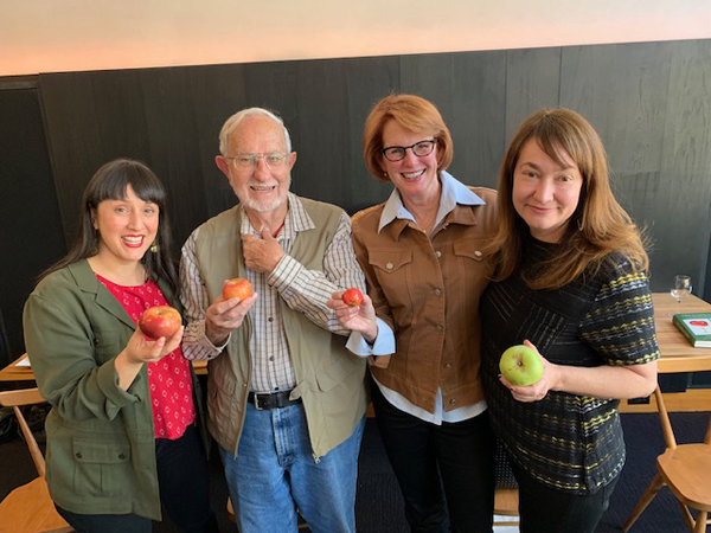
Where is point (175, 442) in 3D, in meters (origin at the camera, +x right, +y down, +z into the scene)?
(-0.64, 0.63, 1.54)

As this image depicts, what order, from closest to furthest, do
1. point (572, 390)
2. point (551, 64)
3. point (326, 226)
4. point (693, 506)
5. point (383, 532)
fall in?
point (572, 390) < point (326, 226) < point (693, 506) < point (383, 532) < point (551, 64)

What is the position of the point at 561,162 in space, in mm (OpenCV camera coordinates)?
(548, -277, 1147)

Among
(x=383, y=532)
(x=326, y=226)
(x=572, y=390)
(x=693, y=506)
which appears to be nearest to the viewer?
(x=572, y=390)

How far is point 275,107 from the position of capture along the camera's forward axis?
2910 millimetres

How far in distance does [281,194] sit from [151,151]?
6.62ft

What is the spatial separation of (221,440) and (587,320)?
1.24 metres

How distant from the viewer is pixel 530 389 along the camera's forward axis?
1098 mm

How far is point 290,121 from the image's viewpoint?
2.93 m

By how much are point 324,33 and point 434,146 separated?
201 cm

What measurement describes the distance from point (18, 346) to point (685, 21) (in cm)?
548

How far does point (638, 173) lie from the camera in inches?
116

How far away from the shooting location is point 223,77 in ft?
9.38

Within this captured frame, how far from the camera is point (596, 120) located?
113 inches

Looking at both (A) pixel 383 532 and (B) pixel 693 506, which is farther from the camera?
(A) pixel 383 532

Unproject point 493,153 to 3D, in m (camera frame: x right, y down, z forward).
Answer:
(0.94, -0.77, 2.94)

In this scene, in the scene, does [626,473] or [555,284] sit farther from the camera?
[626,473]

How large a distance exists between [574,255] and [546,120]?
378 millimetres

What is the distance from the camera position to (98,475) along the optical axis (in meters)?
1.38

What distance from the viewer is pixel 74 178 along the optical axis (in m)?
3.01

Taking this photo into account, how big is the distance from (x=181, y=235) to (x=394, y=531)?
2384 mm

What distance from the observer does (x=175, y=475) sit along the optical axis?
1561 mm

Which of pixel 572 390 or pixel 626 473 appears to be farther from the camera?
pixel 626 473
